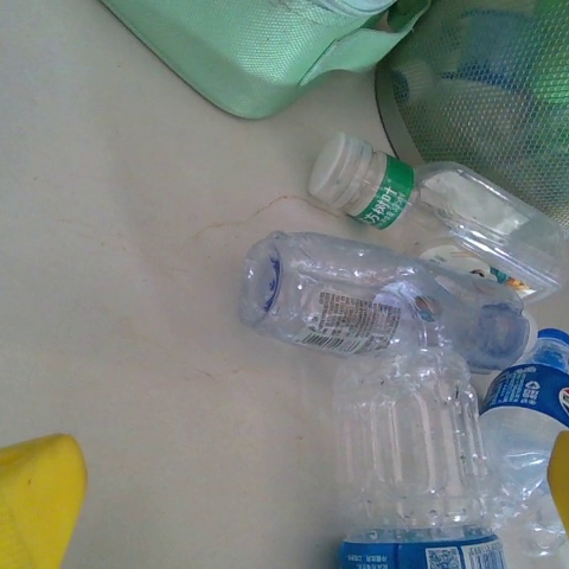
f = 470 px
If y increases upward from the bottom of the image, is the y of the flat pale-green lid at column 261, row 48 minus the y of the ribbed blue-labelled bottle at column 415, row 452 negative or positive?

positive

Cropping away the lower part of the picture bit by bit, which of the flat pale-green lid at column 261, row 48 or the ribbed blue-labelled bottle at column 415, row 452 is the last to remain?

the flat pale-green lid

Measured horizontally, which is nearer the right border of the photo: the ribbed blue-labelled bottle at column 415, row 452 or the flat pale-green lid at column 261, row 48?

the ribbed blue-labelled bottle

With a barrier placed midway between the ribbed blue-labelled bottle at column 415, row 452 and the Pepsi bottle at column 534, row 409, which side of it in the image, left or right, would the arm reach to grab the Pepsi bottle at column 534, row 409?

right

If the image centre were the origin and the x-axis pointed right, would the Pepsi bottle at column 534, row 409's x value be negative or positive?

positive

